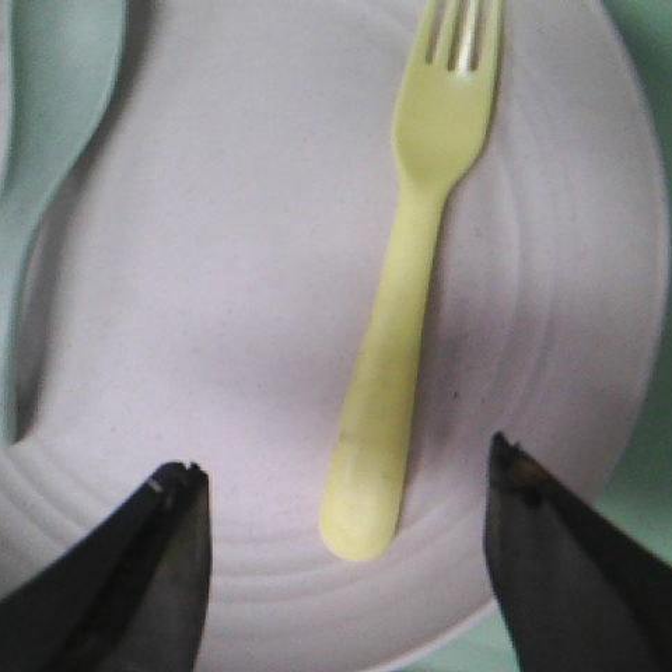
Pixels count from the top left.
(1) Still short of the fork at (x=448, y=91) after the jaws advance 0.07 m straight ahead? Yes or no?
Solution: Yes.
(2) Still short of the green-grey spoon after the jaws advance 0.061 m straight ahead? Yes or no?
Solution: Yes.
(3) Still short of the plate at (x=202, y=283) after the jaws advance 0.05 m straight ahead? Yes or no?
Solution: Yes.
